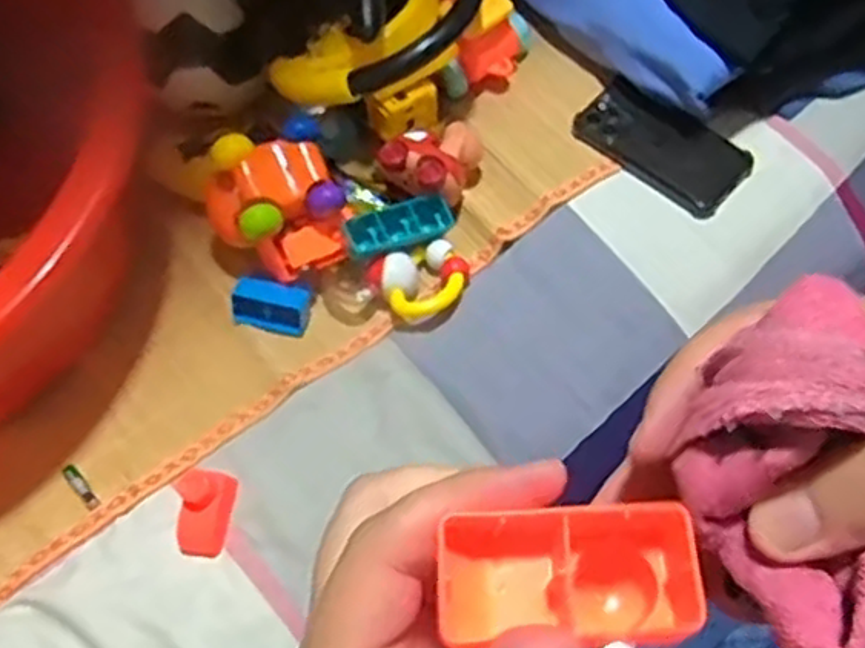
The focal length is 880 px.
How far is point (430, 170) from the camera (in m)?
0.702
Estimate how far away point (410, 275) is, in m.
0.692
